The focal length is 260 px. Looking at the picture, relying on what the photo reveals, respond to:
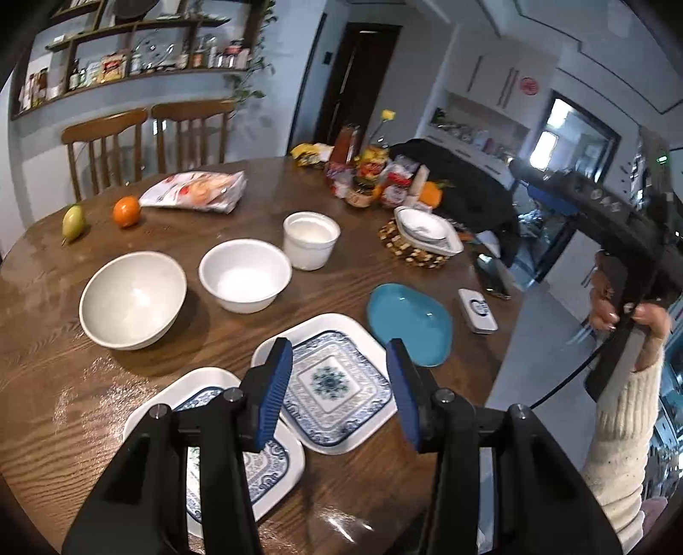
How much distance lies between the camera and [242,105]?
1183 millimetres

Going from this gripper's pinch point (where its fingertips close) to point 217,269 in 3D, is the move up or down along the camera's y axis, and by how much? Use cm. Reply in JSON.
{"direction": "up", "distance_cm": 4.8}

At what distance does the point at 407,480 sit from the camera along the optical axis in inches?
7.98

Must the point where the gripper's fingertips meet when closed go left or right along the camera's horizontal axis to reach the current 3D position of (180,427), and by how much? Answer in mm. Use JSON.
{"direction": "left", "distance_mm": 50}

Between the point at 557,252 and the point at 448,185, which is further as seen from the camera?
the point at 557,252

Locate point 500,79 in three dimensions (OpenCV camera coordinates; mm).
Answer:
(1514, -1917, 1609)

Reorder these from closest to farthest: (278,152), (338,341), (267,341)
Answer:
(267,341) → (338,341) → (278,152)

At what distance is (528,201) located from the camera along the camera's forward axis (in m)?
3.166

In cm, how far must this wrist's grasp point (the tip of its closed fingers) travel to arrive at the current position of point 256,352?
15.8

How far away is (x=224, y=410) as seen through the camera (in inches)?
2.59

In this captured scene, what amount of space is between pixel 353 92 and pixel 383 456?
12.332ft

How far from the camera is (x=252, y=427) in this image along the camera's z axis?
65 millimetres

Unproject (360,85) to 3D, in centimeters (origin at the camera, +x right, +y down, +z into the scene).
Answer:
(24.0, -252.0, 272.7)

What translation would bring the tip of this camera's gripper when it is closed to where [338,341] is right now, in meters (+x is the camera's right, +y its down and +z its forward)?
(-0.005, 0.042, 0.184)

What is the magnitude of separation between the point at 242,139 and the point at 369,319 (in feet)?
4.959

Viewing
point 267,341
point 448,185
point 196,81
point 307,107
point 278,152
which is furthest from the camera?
point 307,107

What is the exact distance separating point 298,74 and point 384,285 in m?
1.591

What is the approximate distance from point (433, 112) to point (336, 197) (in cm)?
251.1

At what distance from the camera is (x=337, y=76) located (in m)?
2.805

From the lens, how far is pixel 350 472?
201 millimetres

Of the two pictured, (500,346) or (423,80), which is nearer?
(500,346)

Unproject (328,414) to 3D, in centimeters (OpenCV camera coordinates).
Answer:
(-1.4, 13.8, 24.2)

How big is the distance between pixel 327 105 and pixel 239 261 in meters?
3.677

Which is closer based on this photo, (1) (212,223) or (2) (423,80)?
(1) (212,223)

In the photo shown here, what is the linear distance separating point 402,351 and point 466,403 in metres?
0.038

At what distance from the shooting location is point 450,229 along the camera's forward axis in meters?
0.555

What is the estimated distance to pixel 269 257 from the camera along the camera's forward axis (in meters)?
0.344
